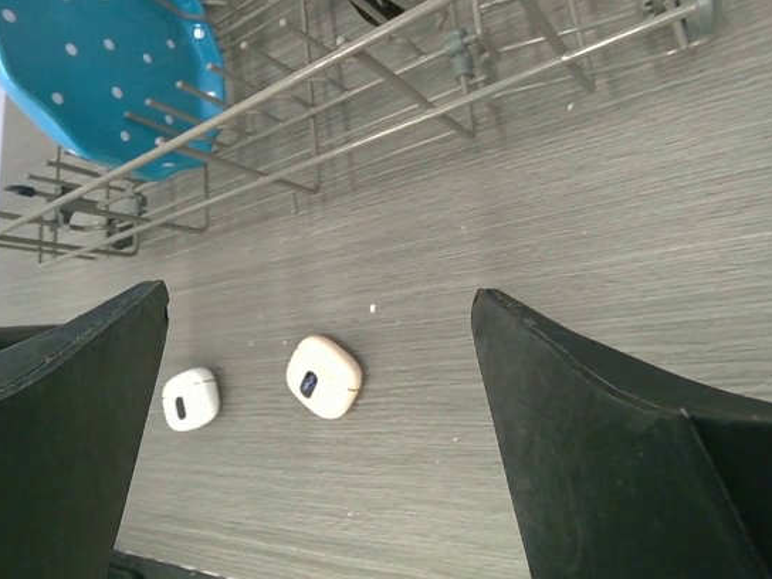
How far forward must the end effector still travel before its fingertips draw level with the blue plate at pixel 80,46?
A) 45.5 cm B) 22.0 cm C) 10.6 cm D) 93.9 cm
B
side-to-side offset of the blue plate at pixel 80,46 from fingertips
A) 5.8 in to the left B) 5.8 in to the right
A
